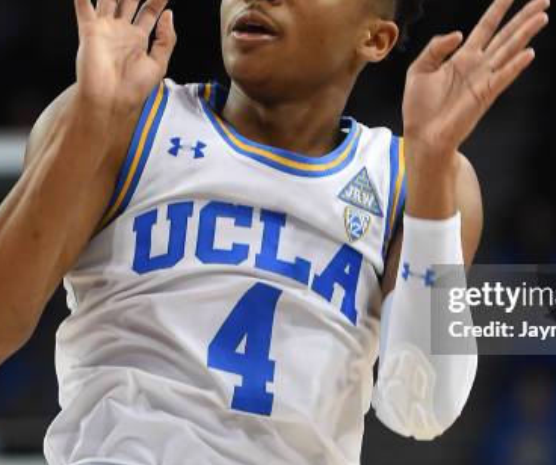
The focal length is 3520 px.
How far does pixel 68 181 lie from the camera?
6.05m

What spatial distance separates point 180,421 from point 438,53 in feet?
2.68

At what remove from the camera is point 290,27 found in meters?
6.89

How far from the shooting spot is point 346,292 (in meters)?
6.78

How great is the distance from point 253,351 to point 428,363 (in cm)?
38

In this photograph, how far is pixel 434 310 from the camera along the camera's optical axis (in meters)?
6.58

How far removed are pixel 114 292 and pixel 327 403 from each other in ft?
1.55

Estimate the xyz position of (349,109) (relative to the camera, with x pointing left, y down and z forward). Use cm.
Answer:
(-41, -71, 2025)

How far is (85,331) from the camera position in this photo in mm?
6594

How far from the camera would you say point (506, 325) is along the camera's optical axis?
7632mm

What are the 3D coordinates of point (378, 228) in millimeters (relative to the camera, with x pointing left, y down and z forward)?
(-200, -7, 6994)

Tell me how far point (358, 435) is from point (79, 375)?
2.13 feet

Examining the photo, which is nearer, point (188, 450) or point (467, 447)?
point (188, 450)

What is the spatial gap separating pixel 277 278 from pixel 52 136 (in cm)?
59

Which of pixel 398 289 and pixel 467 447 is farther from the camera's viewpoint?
pixel 467 447

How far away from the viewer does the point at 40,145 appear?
6.43m

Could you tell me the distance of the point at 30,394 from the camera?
15474mm

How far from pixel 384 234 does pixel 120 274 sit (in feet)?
2.34

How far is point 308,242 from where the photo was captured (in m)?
6.76

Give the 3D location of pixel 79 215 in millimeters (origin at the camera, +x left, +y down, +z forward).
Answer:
(356, -31, 6321)

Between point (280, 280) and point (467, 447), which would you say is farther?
point (467, 447)
